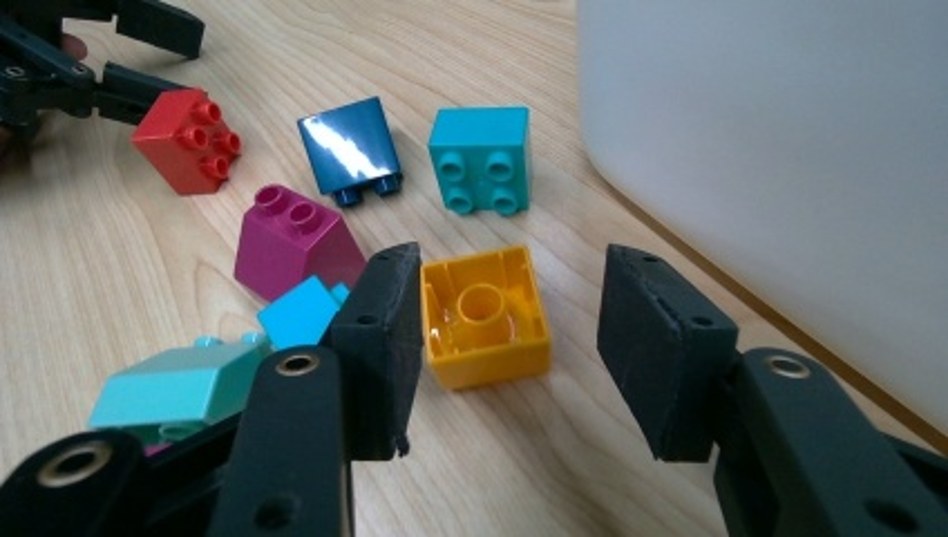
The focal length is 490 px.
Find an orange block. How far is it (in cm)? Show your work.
Pixel: (481, 307)
Opposite edges: (471, 257), (494, 382)
Span in the image = √((494 − 471)² + (382 − 257)²) = 127 px
Real span ≈ 3.6 cm
Depth = focal length × real span / span in the image = 490 × 3.6 / 127 = 13.9 cm
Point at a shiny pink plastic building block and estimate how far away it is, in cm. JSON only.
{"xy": [298, 245], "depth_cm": 14.5}
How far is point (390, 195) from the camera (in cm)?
19.3
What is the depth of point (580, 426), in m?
0.130
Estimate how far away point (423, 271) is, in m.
0.136
